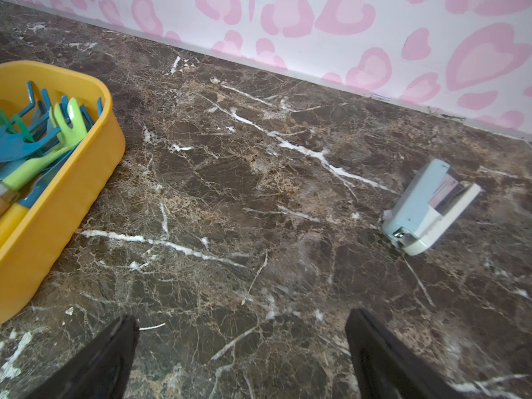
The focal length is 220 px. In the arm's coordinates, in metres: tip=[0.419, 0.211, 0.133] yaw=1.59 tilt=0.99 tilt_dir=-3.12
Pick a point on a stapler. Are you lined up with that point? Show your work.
Stapler: at (424, 212)
Spot straight below the gripper: (241, 335)
Gap right in the picture: about 0.177 m
Gap up in the picture: about 0.099 m
Picture right, in the arm's axes = (cos(yaw), sin(yaw)) = (cos(1.59), sin(1.59)) = (-0.019, 1.000)
Picture up, in the arm's axes = (-sin(yaw), cos(yaw)) = (-1.000, -0.019)
Move = gap right * picture right + gap up * picture up = 0.177 * (-0.019, 1.000) + 0.099 * (-1.000, -0.019) = (-0.102, 0.175) m
New position = tip + move = (0.419, 0.211) + (-0.102, 0.175) = (0.317, 0.386) m
Distance to move = sqrt((-0.102)^2 + 0.175^2) = 0.203 m
Lined up (within 0.02 m)? 0.203 >= 0.02, so no
